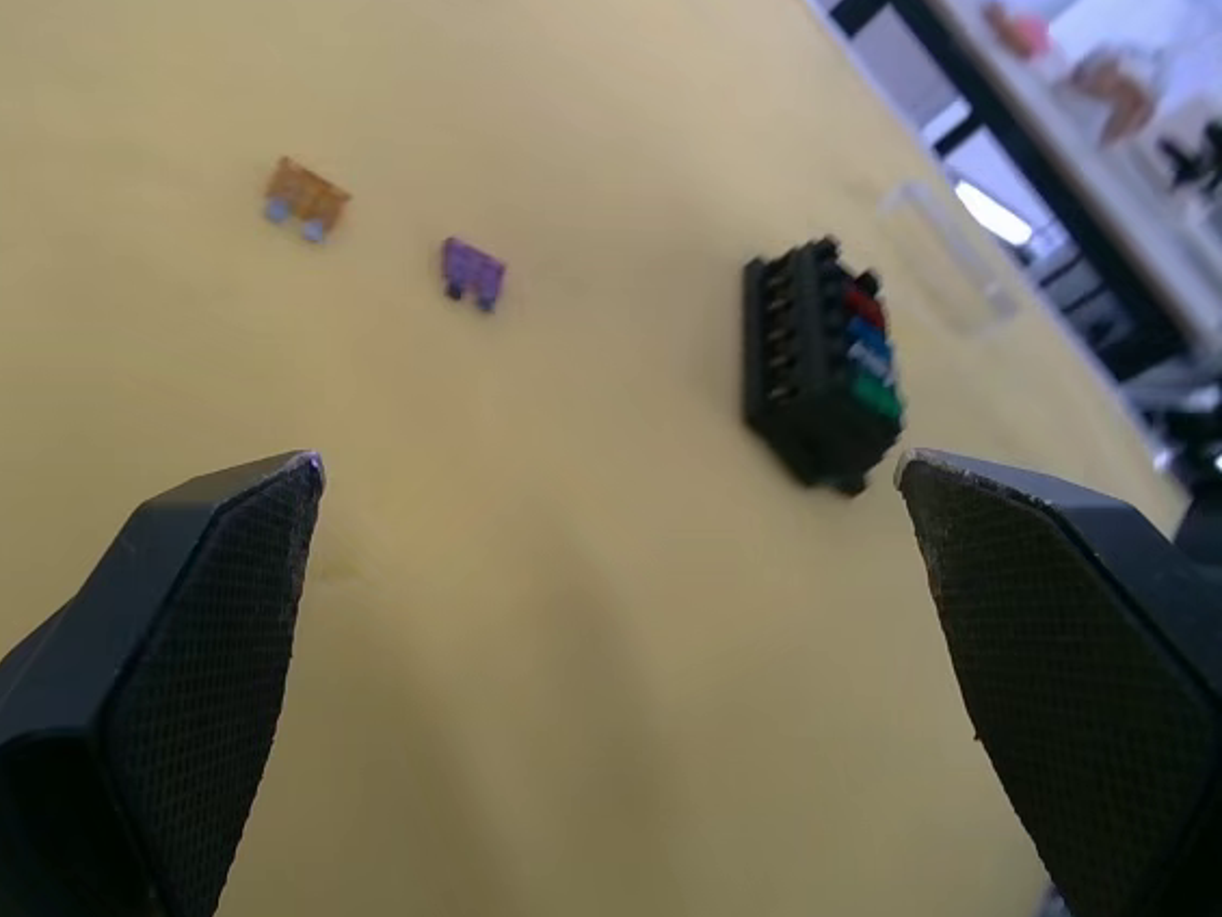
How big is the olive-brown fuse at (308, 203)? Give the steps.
Real size ≈ 1.9 cm
Endpoints: (268, 182), (339, 220)
Apparent size = √((339 − 268)² + (220 − 182)²) = 81 px
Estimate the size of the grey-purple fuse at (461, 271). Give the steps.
Real size ≈ 1.7 cm
Endpoints: (441, 263), (499, 287)
Apparent size = √((499 − 441)² + (287 − 263)²) = 63 px
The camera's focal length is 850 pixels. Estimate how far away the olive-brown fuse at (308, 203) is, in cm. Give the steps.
Distance from the camera = focal length × real size / apparent size = 850 × 1.9 / 81 = 19.9 cm
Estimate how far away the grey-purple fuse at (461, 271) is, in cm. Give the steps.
Distance from the camera = focal length × real size / apparent size = 850 × 1.7 / 63 = 22.9 cm
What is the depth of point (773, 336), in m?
0.296
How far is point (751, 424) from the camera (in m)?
0.278
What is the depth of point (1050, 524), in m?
0.073
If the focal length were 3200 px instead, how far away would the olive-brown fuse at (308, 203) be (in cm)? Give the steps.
Distance from the camera = focal length × real size / apparent size = 3200 × 1.9 / 81 = 75.1 cm
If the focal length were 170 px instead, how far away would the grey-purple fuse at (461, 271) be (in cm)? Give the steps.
Distance from the camera = focal length × real size / apparent size = 170 × 1.7 / 63 = 4.6 cm
